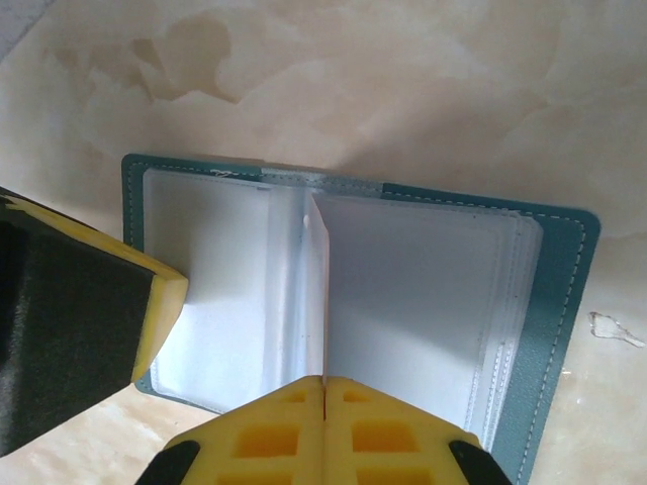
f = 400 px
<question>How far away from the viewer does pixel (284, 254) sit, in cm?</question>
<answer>13.6cm</answer>
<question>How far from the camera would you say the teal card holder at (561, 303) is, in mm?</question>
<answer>118mm</answer>
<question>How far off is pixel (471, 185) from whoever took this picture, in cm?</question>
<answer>11.8cm</answer>
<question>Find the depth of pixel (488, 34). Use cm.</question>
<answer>10.7cm</answer>
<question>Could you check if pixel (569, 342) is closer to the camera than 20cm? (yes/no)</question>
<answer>yes</answer>
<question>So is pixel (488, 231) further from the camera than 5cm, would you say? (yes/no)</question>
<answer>yes</answer>
